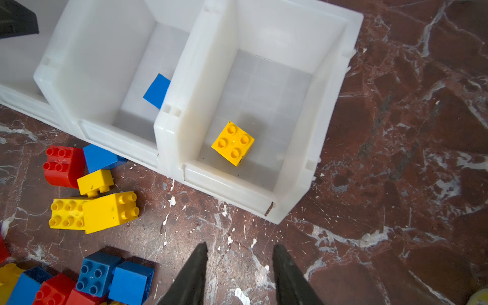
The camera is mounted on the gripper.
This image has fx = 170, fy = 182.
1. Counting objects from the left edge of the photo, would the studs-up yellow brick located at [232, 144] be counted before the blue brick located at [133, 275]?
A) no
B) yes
A)
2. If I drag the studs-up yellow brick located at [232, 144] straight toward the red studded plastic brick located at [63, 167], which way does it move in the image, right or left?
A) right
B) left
B)
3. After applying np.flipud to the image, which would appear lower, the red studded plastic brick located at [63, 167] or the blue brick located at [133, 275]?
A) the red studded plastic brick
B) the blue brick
A)
